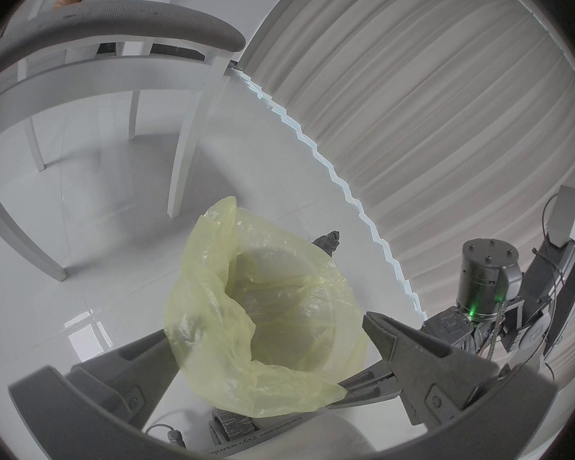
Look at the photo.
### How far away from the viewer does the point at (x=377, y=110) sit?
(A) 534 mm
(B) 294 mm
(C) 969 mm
(C) 969 mm

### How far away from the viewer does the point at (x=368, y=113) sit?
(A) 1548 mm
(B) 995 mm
(B) 995 mm

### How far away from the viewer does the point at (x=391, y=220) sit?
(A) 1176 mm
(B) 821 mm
(A) 1176 mm

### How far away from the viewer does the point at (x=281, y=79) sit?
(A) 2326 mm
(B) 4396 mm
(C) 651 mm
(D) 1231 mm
(D) 1231 mm

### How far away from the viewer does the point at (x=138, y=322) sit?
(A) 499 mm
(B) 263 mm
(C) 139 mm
(B) 263 mm

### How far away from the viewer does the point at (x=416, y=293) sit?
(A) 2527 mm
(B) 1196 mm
(B) 1196 mm

